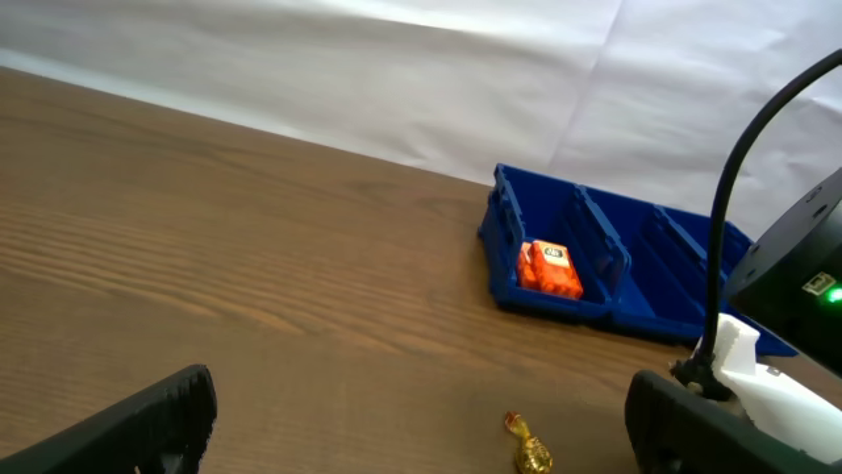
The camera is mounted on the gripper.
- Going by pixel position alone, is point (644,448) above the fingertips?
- no
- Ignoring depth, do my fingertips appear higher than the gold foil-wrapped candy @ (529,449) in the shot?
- yes
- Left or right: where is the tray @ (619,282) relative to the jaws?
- right
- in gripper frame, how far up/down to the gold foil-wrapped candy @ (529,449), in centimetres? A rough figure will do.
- down 16 cm
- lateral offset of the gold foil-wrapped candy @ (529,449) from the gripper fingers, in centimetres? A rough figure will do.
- right 7 cm
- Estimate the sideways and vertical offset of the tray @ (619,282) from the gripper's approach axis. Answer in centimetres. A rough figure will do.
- right 16 cm; down 13 cm
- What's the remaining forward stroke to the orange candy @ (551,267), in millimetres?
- 270 mm
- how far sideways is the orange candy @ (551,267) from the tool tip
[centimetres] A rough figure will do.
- right 11 cm
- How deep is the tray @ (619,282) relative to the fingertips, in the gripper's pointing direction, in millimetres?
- 255 mm
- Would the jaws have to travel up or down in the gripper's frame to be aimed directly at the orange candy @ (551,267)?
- down
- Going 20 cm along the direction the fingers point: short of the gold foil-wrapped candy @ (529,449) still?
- no
